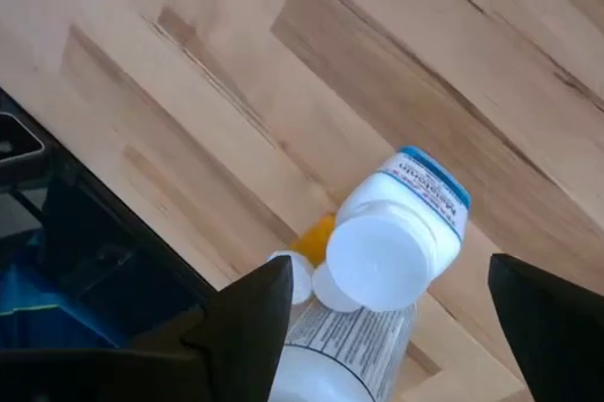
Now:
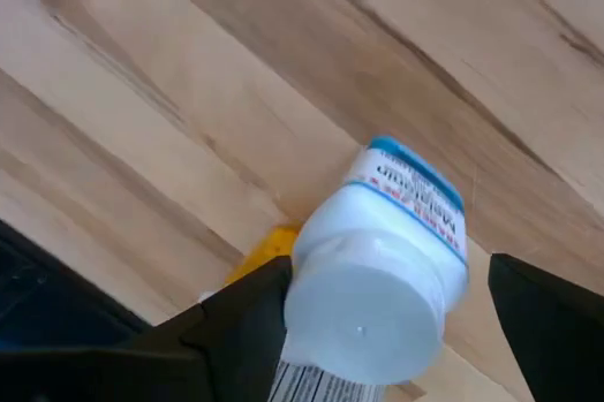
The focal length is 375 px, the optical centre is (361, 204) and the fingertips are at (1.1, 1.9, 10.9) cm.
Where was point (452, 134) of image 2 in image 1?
[470, 148]
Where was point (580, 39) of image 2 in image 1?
[569, 77]
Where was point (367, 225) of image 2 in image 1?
[386, 198]
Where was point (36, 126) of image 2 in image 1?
[157, 129]
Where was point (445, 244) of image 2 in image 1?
[444, 220]
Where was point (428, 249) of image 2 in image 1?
[430, 221]
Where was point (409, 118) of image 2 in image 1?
[436, 133]
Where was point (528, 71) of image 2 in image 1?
[529, 100]
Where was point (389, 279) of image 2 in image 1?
[397, 230]
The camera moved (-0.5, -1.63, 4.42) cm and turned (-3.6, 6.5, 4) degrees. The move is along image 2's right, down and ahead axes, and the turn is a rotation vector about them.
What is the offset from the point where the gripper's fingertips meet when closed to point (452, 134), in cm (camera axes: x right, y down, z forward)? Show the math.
Same point in image 1: (470, 148)
Lens distortion: small
With the camera's turn undone = (470, 148) rotated by (3.6, -6.5, -4) degrees = (421, 119)
Shift in x = 421 - 452 = -31 px
Pixels from centre = 421 - 361 = 60 px
Depth = (focal length × move right - pixels from centre × move ahead) / shift = (375 × (-0.5) - 60 × 4.42) / (-31) = (-187.5 - 265.2) / (-31) = -452.7 / (-31) = 14.6 cm
Right of the camera = (x - centre x) × depth / focal length = (452 - 361) × 14.6 / 375 = 3.5 cm
Down from the camera = (y - centre y) × depth / focal length = (134 - 204) × 14.6 / 375 = -2.7 cm
Offset = (right, down, depth) - fingertips = (3.5, -2.7, 14.6) - (1.1, 1.9, 10.9) = (2.4, -4.6, 3.7) cm
Would the fingertips close on that exact spot? no
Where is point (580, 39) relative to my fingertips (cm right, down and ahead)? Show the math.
Same point in image 1: (569, 77)
Lens distortion: small
With the camera's turn undone = (569, 77) rotated by (3.6, -6.5, -4) degrees = (511, 45)
Shift in x = 511 - 580 = -69 px
Pixels from centre = 511 - 361 = 150 px
Depth = (focal length × move right - pixels from centre × move ahead) / shift = (375 × (-0.5) - 150 × 4.42) / (-69) = (-187.5 - 663) / (-69) = -850.5 / (-69) = 12.3 cm
Right of the camera = (x - centre x) × depth / focal length = (580 - 361) × 12.3 / 375 = 7.2 cm
Down from the camera = (y - centre y) × depth / focal length = (39 - 204) × 12.3 / 375 = -5.4 cm
Offset = (right, down, depth) - fingertips = (7.2, -5.4, 12.3) - (1.1, 1.9, 10.9) = (6.1, -7.3, 1.4) cm
Would the fingertips close on that exact spot? no
